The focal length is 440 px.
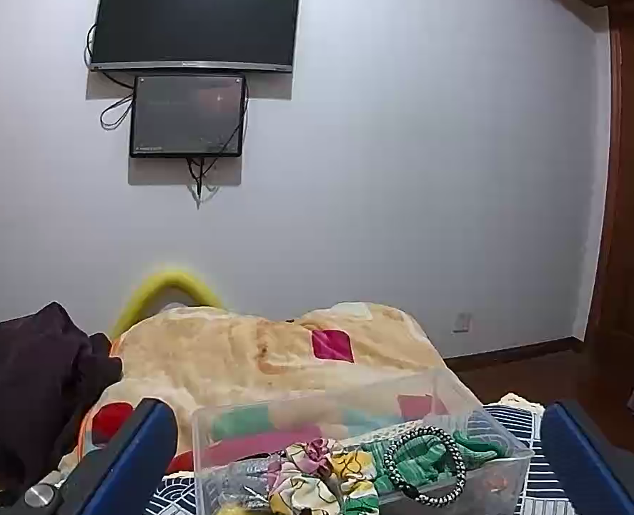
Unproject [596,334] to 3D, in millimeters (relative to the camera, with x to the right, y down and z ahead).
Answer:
(1569, 424, 2092)

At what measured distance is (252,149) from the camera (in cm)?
156.7

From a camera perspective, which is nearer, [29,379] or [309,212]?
[29,379]

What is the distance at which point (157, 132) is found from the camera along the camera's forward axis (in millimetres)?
1387

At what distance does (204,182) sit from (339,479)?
55.27 inches

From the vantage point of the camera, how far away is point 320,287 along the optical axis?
1749 mm

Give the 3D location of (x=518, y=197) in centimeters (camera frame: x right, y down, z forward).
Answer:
(96.2, -29.7, 194.5)

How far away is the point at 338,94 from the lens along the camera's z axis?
1.612 meters

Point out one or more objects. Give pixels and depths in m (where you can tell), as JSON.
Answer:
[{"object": "TV", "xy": [194, 16], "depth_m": 1.335}, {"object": "beige blanket", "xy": [259, 352], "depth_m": 0.837}, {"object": "green scrunchie", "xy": [431, 451], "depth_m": 0.296}, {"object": "clear plastic box", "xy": [492, 476]}, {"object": "floral scrunchie", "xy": [330, 492], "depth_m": 0.255}]

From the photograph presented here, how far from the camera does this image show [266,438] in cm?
40.4

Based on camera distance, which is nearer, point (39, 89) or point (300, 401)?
point (300, 401)

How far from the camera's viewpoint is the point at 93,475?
7.9 cm

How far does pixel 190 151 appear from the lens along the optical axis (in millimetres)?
1435

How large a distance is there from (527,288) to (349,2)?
1.611 meters

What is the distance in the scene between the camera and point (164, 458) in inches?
4.12

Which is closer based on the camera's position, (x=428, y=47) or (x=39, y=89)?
(x=39, y=89)

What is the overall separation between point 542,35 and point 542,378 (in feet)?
5.770

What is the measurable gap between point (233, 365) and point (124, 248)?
36.27 inches
